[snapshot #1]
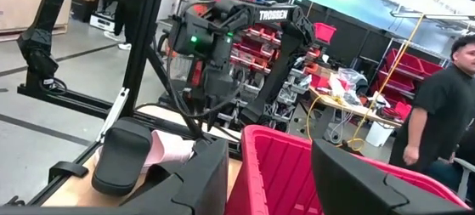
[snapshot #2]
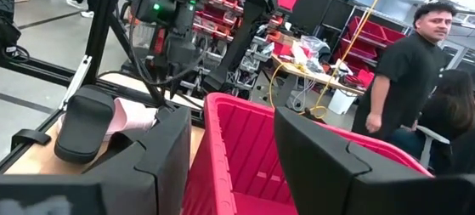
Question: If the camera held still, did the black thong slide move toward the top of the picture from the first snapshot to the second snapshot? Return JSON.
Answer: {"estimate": "yes"}

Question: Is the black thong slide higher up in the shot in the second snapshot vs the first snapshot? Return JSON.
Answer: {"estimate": "yes"}

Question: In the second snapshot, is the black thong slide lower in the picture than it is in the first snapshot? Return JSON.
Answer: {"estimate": "no"}

